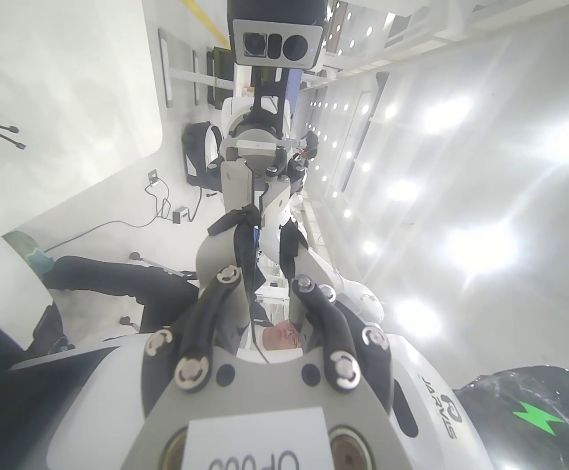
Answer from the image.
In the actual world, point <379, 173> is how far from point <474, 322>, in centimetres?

Close to 347.1 cm.

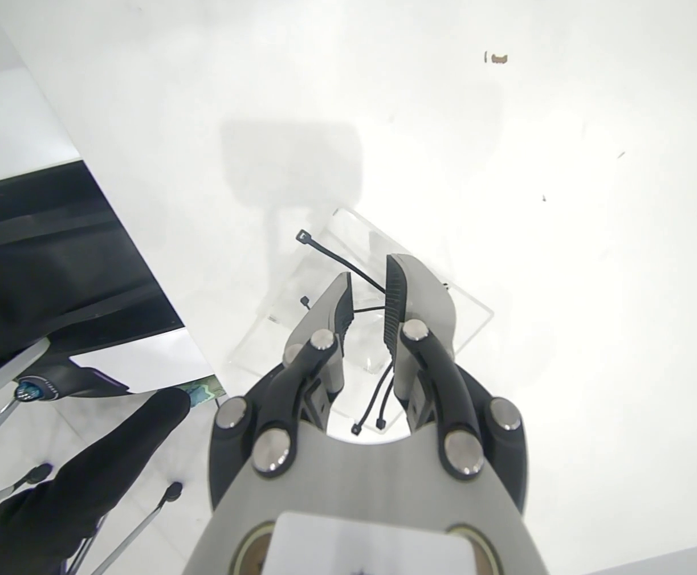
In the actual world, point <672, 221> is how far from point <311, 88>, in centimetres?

Close to 22.9 cm.

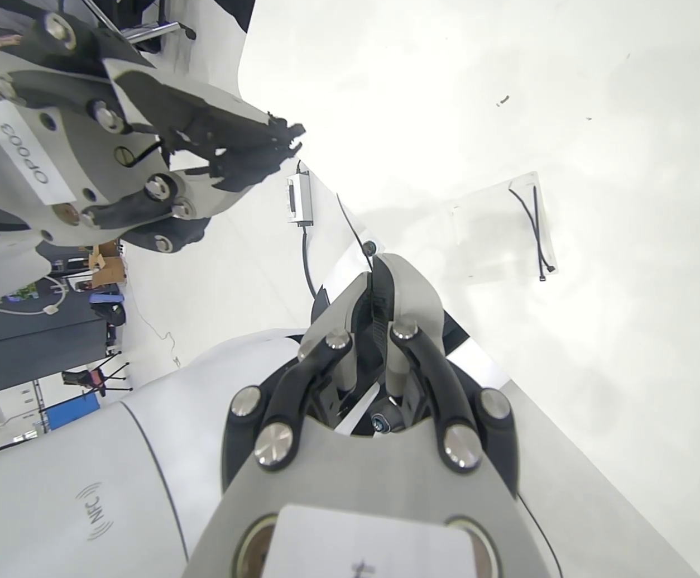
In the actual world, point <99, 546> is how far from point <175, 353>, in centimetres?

Close to 364.7 cm.

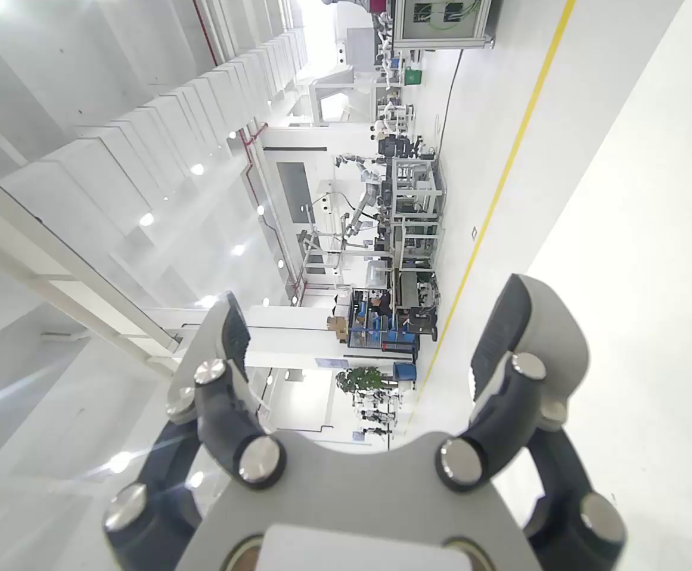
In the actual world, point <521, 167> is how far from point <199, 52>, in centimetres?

Close to 568.6 cm.

